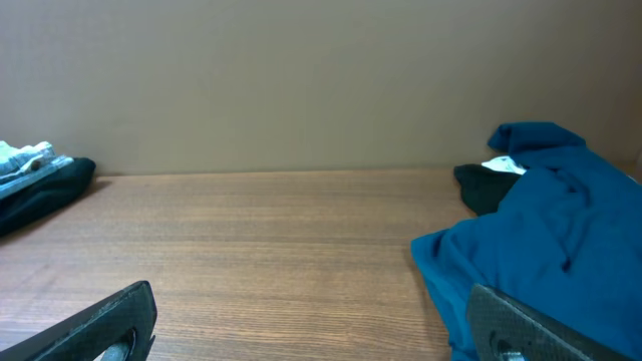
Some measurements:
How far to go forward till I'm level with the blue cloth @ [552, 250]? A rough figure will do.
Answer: 0.21 metres.
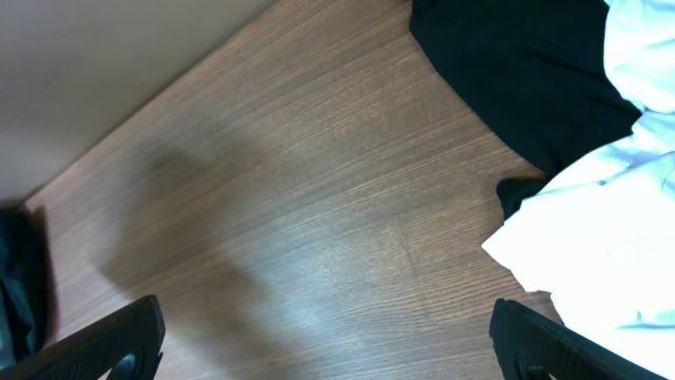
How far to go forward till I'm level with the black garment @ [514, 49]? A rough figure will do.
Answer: 0.23 metres.
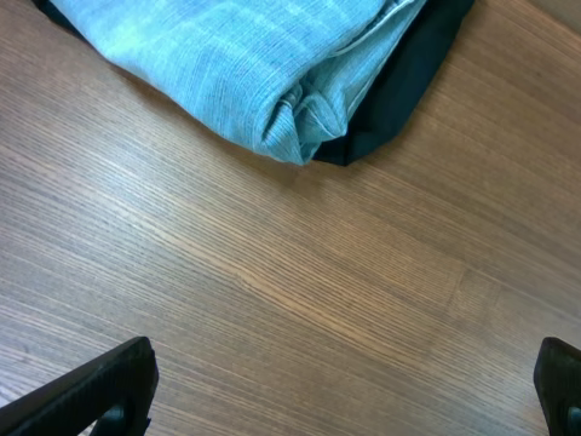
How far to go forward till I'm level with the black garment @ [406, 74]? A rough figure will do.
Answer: 0.26 metres.
